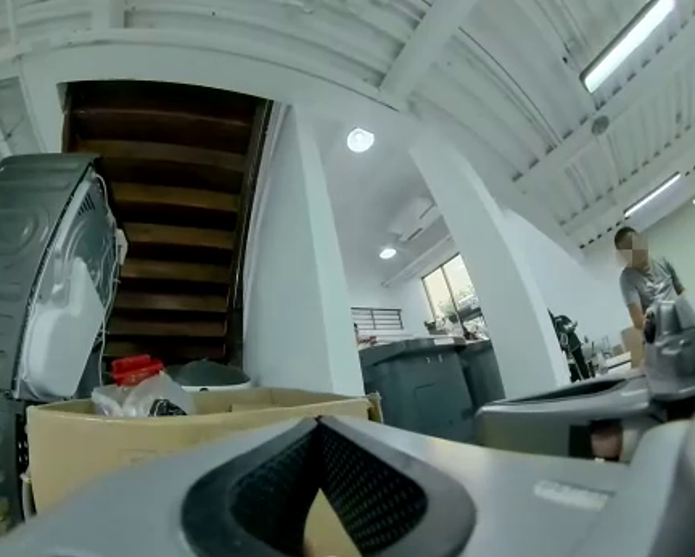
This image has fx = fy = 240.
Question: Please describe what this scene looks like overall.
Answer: This is a wide, distorted view of a white-walled indoor space with a ribbed ceiling and bright lights. Dark wooden stairs are at the left, with a cardboard box in front of them and large dark grey bins further back. A person in a grey shirt stands at the right, and part of a grey device fills the foreground.

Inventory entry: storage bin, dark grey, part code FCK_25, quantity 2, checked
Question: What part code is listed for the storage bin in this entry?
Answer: The part code listed is FCK_25.

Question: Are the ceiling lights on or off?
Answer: They are on.

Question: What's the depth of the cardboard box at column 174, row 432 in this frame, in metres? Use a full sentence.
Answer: The depth of the cardboard box at column 174, row 432 is 0.20 m.

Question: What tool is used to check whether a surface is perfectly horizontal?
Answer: A spirit level.

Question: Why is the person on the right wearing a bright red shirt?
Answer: The person's shirt is grey, not bright red.

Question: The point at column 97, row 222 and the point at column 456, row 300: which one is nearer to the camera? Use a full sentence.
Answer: Of the point at column 97, row 222 and the point at column 456, row 300, the shallower in depth is the point at column 97, row 222.

